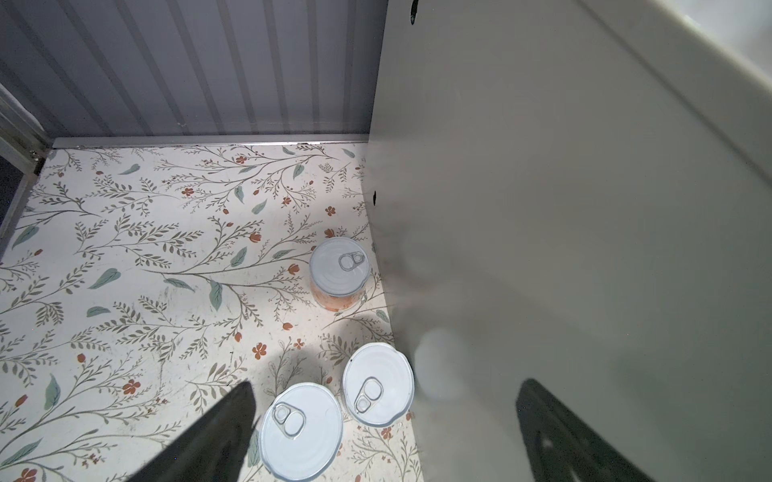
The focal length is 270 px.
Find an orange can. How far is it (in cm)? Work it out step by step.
Pixel: (339, 271)
Opposite edges: (310, 277), (371, 268)
Size in the image = sqrt((371 - 310)^2 + (277 - 268)^2) = 62 px
Actual size: about 7.4 cm
Depth = focal length * actual size / size in the image = 270 * 7.4 / 62 = 32.2 cm
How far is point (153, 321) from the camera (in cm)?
32.2
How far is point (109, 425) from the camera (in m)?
0.273
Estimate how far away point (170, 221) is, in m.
0.384
